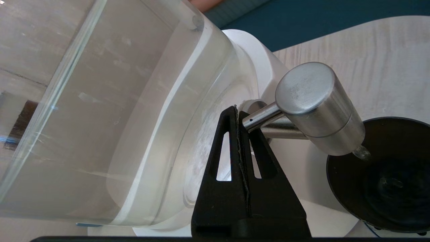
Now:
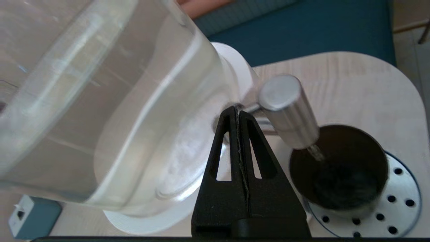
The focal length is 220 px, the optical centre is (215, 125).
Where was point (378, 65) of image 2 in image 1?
out of view
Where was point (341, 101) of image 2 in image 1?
[394, 79]
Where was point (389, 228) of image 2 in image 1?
out of view
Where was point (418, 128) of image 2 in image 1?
out of view
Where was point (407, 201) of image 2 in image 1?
out of view
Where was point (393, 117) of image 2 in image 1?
out of view
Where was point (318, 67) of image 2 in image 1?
[362, 40]
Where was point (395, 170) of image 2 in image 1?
out of view
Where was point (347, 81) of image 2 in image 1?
[402, 53]
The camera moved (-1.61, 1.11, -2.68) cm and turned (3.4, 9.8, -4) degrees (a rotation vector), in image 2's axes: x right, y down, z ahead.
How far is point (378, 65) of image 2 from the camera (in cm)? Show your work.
In image 1: out of view, so can't triangulate
Depth by eye: about 35.5 cm
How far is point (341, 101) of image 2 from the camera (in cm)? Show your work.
In image 1: (394, 79)
Lens distortion: small
Corrected for the turn = (394, 79) rotated by (-3.4, -9.8, 4) degrees = (339, 107)
Parallax in y = 107 - 101 = 6 px, too small to triangulate
Depth by eye: about 36.7 cm
